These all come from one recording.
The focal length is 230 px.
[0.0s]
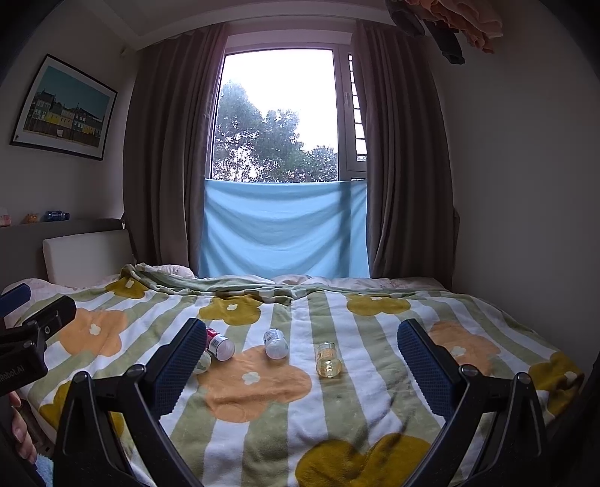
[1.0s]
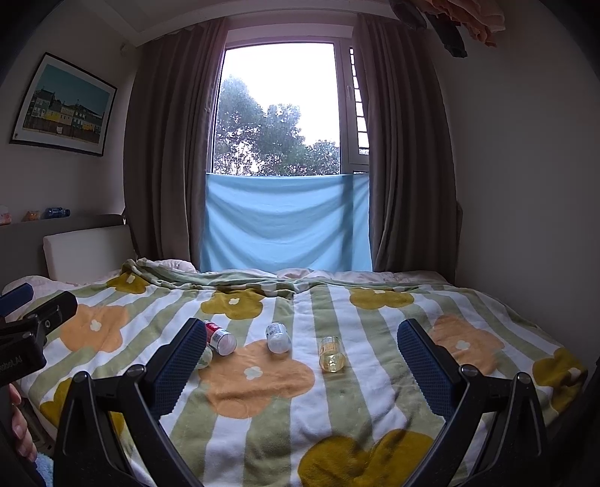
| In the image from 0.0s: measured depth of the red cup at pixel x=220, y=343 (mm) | 526 |
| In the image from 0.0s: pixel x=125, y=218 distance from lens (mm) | 1158 |
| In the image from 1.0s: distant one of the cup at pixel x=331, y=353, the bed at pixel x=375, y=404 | cup |
